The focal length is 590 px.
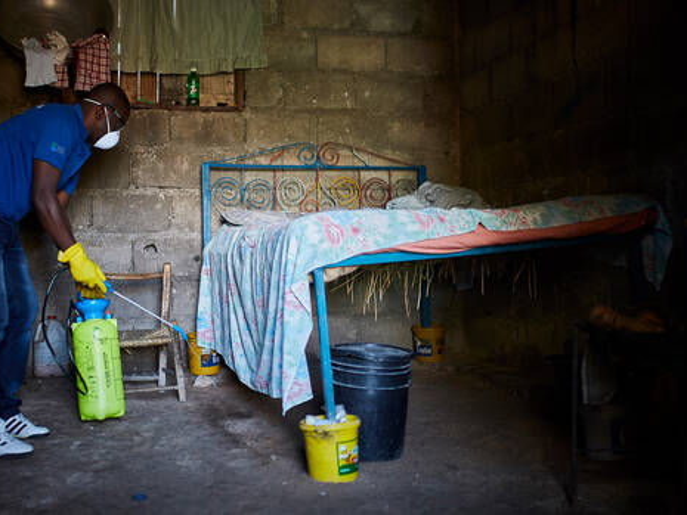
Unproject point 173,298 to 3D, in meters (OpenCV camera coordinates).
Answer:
(-1.17, 0.28, 3.98)

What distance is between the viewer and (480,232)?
2.51 metres

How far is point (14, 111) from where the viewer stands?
3.64 m

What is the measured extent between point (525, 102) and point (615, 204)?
1359 millimetres

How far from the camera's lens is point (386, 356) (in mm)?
2233

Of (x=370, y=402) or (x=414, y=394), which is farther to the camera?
(x=414, y=394)

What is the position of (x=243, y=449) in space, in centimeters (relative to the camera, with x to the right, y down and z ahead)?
(-42, 81, 245)

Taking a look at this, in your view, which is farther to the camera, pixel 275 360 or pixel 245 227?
pixel 245 227

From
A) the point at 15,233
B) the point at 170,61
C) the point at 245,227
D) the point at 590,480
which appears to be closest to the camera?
the point at 590,480

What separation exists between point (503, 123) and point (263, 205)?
68.9 inches

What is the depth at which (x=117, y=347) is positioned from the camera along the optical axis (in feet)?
8.78

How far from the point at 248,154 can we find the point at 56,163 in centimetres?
175

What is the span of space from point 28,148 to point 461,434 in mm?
2299

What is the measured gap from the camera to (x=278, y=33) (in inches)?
165

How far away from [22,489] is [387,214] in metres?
1.67

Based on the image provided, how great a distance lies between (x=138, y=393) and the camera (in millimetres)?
3388

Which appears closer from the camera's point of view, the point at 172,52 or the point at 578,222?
the point at 578,222

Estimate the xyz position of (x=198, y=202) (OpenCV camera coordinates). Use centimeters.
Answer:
(-101, -38, 403)

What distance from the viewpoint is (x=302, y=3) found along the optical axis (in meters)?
4.24

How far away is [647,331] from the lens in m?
1.82

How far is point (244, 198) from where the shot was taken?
13.5ft

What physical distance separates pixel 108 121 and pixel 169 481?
5.60 feet

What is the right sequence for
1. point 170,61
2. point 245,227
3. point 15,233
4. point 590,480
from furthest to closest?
point 170,61 → point 245,227 → point 15,233 → point 590,480
